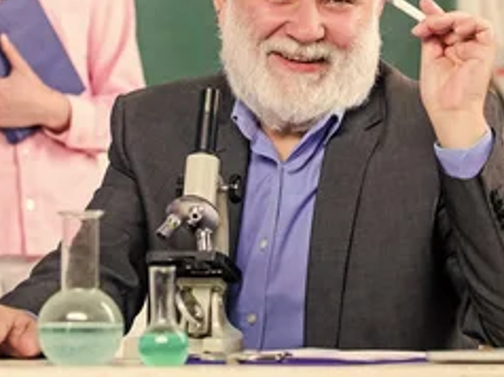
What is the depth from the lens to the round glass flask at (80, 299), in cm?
259.8
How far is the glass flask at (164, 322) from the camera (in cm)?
261.3
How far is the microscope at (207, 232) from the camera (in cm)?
291.0
